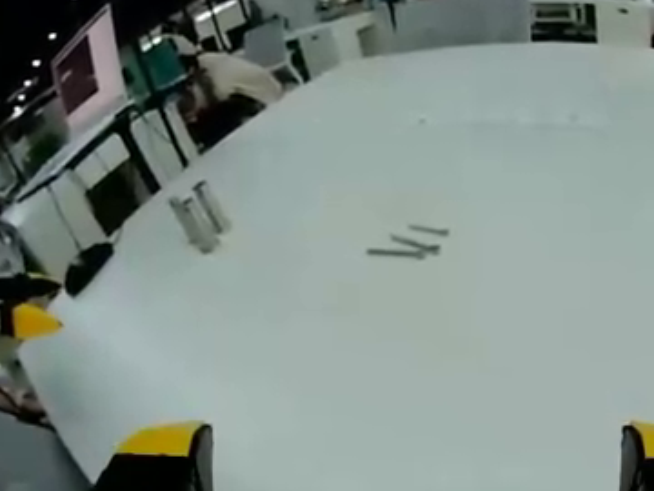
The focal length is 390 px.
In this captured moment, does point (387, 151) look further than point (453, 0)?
No

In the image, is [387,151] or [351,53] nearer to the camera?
[387,151]

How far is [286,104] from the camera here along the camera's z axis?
91.0 cm

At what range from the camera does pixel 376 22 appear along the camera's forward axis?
362.0cm

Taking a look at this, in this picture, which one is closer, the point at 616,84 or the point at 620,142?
the point at 620,142

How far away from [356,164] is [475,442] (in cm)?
37.8

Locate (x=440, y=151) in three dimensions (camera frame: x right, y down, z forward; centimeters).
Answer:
(13.5, -11.5, 44.3)

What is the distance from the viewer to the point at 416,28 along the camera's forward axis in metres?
1.040

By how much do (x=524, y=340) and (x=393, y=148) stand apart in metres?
0.344

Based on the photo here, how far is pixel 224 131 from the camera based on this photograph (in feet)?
8.075

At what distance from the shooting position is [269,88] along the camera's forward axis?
2.483 metres

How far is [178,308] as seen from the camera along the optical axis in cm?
37.3

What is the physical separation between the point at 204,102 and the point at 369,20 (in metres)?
2.267

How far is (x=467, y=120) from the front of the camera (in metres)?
0.496

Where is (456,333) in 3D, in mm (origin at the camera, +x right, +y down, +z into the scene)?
(84, 58, 236)

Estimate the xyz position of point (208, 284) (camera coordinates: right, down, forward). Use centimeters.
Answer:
(-12.6, 3.9, 38.8)

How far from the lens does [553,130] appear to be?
16.08 inches

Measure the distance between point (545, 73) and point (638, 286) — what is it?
0.561 meters

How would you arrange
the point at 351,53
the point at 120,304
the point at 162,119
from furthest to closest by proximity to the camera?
the point at 351,53 > the point at 162,119 > the point at 120,304

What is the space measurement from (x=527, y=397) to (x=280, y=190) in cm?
39.7

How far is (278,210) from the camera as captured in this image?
45.9cm

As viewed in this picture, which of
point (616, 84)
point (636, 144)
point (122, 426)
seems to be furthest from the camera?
point (616, 84)

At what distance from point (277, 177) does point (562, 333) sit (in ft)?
1.421
